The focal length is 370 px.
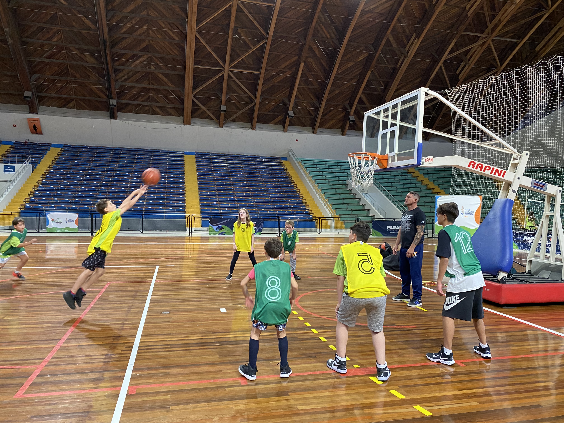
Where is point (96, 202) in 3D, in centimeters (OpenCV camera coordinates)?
(-1081, -52, 2155)

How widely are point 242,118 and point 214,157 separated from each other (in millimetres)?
3453

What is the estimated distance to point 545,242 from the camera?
25.7 feet

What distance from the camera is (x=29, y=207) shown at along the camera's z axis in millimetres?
19828

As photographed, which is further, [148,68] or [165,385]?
[148,68]

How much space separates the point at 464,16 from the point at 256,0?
11.3m

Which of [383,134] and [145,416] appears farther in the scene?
[383,134]

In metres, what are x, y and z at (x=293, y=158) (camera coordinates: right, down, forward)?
(0.87, -4.02, 27.86)

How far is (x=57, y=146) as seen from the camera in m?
25.3

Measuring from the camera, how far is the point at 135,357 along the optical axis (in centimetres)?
409

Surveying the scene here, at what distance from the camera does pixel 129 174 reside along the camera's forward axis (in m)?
23.8

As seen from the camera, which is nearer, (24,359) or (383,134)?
(24,359)

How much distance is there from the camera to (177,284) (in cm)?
784

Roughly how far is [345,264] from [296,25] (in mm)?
20082

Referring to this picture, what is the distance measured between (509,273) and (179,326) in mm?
6383

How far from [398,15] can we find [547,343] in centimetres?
1908

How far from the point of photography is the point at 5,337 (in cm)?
461

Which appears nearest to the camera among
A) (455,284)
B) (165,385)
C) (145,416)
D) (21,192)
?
(145,416)

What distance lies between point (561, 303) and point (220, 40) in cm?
2014

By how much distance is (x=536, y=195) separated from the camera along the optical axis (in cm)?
1720

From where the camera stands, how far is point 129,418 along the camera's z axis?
291 centimetres

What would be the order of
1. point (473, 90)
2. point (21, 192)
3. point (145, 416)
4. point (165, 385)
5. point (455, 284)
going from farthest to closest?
point (21, 192)
point (473, 90)
point (455, 284)
point (165, 385)
point (145, 416)

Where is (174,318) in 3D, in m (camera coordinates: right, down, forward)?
(-1.62, 1.60, 5.55)
